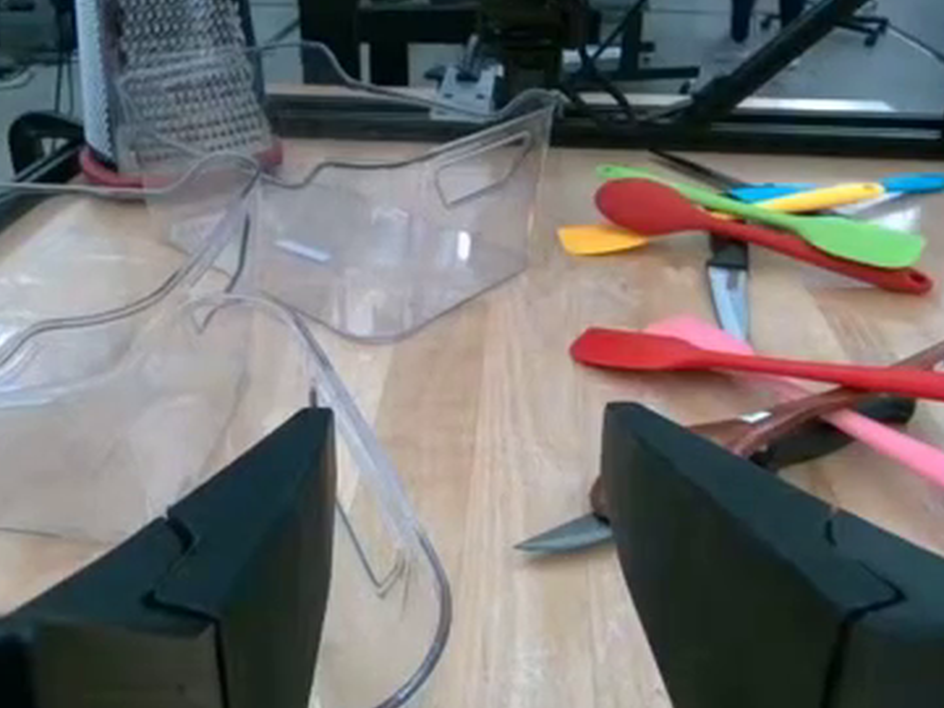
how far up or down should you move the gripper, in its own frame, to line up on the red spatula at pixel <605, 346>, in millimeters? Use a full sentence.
The up/down offset of the red spatula at pixel <605, 346> from the tool axis, in gripper coordinates, is 123 millimeters down.
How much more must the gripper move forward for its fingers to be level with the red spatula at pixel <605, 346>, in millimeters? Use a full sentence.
Measured along the approach axis, the fingertips are short of the red spatula at pixel <605, 346> by 303 millimeters.
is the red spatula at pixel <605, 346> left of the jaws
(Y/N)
N
